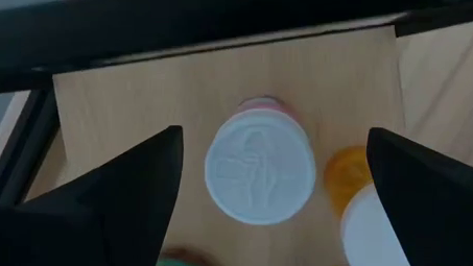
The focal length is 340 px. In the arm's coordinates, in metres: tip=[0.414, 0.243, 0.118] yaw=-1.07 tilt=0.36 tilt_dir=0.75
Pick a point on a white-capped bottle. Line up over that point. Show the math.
White-capped bottle: at (259, 169)
Spot straight below the gripper: (282, 142)
Offset right in the picture: about -0.008 m
Offset up in the picture: about -0.010 m
Picture right, in the arm's axes = (cos(yaw), sin(yaw)) = (cos(-1.07), sin(-1.07)) = (0.480, -0.877)
Picture up, in the arm's axes = (-sin(yaw), cos(yaw)) = (0.877, 0.480)
Move = offset right * picture right + offset up * picture up = -0.008 * (0.480, -0.877) + (-0.010) * (0.877, 0.480) = (-0.013, 0.002) m
Goal = tip + move = (0.414, 0.243) + (-0.013, 0.002) = (0.401, 0.245) m
Distance to move = sqrt((-0.013)^2 + 0.002^2) = 0.013 m
Lined up to begin with (within 0.02 m)? 0.013 < 0.02, so yes
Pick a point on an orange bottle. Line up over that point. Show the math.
Orange bottle: at (345, 169)
Spot straight below the gripper: (282, 142)
Offset right in the picture: about 0.031 m
Offset up in the picture: about -0.024 m
Picture right, in the arm's axes = (cos(yaw), sin(yaw)) = (cos(-1.07), sin(-1.07)) = (0.480, -0.877)
Picture up, in the arm's axes = (-sin(yaw), cos(yaw)) = (0.877, 0.480)
Move = offset right * picture right + offset up * picture up = 0.031 * (0.480, -0.877) + (-0.024) * (0.877, 0.480) = (-0.006, -0.039) m
Goal = tip + move = (0.414, 0.243) + (-0.006, -0.039) = (0.408, 0.204) m
Distance to move = sqrt((-0.006)^2 + (-0.039)^2) = 0.039 m
Lined up to begin with (within 0.02 m)? 0.039 >= 0.02, so no
